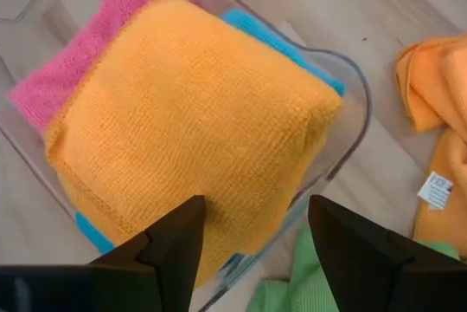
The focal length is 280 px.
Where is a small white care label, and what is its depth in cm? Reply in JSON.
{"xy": [433, 193], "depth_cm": 20.8}
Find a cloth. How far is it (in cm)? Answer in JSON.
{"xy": [40, 94], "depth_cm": 21.5}
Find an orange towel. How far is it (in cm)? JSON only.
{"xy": [455, 72], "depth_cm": 19.5}
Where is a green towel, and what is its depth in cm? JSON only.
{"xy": [301, 295], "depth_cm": 21.4}
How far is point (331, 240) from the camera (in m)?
0.09
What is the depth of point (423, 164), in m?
0.22
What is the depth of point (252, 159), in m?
0.10
